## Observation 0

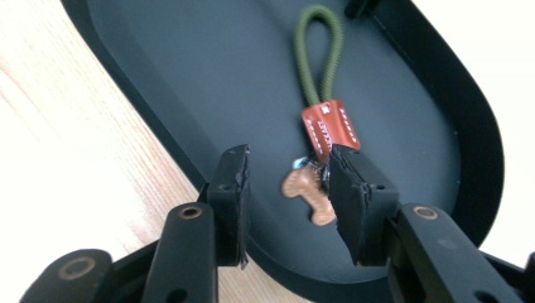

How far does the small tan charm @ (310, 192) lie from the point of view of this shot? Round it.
17 cm
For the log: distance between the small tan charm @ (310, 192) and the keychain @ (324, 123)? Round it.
4 cm
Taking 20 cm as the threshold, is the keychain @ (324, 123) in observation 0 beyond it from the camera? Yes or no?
No
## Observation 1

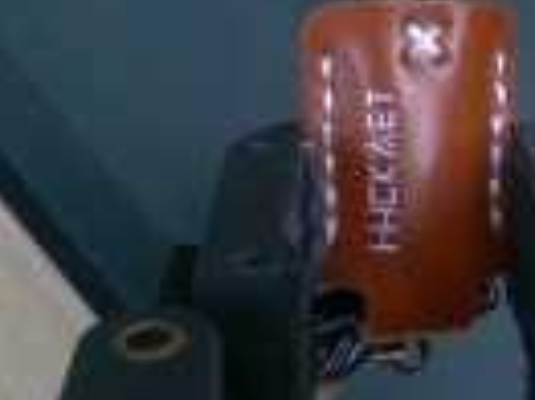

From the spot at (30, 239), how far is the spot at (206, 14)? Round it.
7 cm
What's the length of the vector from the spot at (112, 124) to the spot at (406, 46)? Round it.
14 cm
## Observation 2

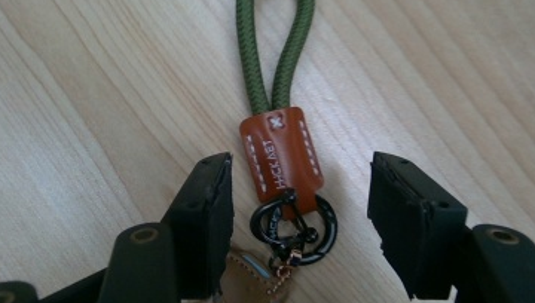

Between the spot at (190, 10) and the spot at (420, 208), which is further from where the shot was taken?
The spot at (190, 10)
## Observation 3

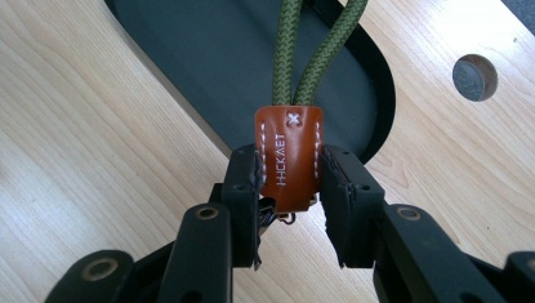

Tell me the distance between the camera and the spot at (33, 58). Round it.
24 cm
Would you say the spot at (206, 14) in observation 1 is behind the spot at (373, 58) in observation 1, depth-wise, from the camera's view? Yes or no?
Yes
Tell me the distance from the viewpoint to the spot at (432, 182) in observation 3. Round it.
27 cm
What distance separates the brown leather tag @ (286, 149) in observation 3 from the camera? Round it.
9 cm
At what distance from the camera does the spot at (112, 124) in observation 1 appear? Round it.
23 cm
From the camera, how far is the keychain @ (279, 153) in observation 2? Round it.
12 cm
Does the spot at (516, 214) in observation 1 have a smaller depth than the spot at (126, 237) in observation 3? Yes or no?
Yes
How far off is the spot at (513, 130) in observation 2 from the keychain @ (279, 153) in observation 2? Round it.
10 cm
